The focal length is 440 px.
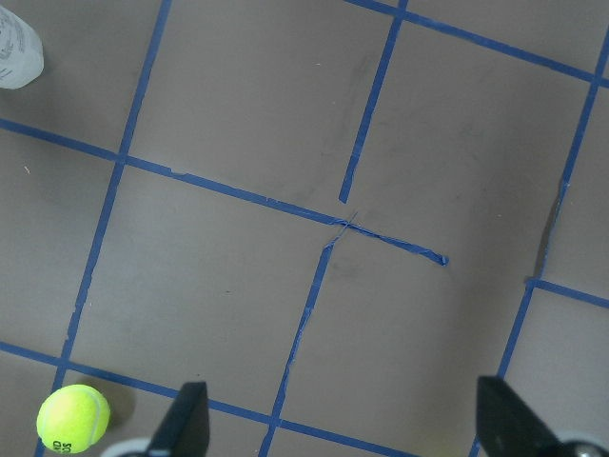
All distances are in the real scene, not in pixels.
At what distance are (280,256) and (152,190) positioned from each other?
0.513 ft

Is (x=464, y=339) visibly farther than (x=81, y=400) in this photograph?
Yes

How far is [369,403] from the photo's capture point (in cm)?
50.8

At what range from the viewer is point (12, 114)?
47.0cm

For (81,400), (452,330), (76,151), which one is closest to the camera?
(81,400)

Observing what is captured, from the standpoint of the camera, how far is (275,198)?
48.7 centimetres

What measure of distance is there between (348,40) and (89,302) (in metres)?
0.403

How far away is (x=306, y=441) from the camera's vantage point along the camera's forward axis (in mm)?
508

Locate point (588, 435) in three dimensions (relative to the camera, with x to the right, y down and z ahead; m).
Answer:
(0.337, 0.245, 0.521)

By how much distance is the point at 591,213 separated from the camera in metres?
0.502

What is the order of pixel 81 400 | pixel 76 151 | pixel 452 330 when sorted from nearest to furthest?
pixel 81 400 < pixel 76 151 < pixel 452 330

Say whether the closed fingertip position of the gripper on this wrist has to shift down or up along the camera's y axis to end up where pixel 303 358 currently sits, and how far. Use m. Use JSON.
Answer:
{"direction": "down", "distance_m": 0.088}

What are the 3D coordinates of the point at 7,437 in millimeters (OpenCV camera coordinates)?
(-336, 234, 493)

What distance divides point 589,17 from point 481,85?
0.143m

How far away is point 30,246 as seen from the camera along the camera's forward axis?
0.479 meters

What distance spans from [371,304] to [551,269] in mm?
211

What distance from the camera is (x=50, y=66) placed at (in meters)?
0.468

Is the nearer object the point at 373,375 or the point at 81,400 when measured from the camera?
the point at 81,400

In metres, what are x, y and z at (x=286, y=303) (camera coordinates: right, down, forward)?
(-0.021, 0.082, 0.496)

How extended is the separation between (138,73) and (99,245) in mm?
190

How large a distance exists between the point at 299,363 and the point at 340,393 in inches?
2.34

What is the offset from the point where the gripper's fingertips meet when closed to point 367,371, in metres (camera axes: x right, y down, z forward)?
(0.059, 0.104, 0.345)

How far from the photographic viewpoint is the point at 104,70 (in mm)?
470

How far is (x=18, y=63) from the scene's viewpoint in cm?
43.1

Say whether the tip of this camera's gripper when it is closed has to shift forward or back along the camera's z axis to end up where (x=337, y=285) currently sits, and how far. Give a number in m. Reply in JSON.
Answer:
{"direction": "forward", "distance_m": 0.336}

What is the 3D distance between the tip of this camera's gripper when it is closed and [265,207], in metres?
0.342
